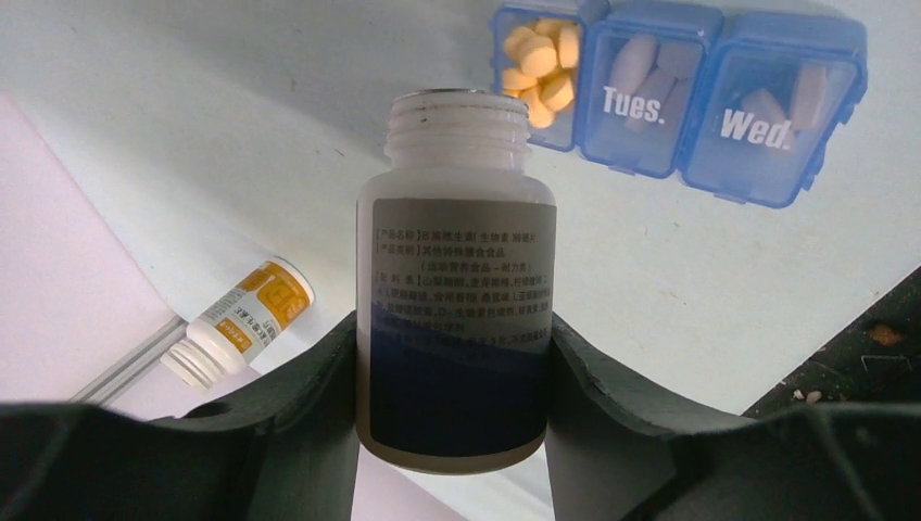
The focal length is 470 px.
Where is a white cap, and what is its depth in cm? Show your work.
Position in the image: (187, 358)
Opposite edges: (171, 346), (215, 383)
Span in the image = sqrt((215 - 171)^2 + (383 - 346)^2) = 57 px
Real span: about 3.9 cm
Distance from the camera = focal length * real span / span in the image = 470 * 3.9 / 57 = 32.2 cm
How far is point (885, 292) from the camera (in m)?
0.14
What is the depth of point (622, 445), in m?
0.07
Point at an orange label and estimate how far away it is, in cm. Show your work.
Position in the image: (235, 335)
Opposite edges: (220, 321), (248, 348)
Span in the image = sqrt((248 - 220)^2 + (348 - 321)^2) = 39 px
Real span: about 2.7 cm
Distance from the camera = focal length * real span / span in the image = 470 * 2.7 / 39 = 32.5 cm
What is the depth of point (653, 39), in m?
0.11
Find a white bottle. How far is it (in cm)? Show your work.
Position in the image: (455, 212)
Opposite edges: (455, 472), (457, 90)
Span in the image = sqrt((457 - 455)^2 + (472 - 90)^2) = 382 px
Real span: about 8.4 cm
Distance from the camera = focal length * real span / span in the image = 470 * 8.4 / 382 = 10.3 cm
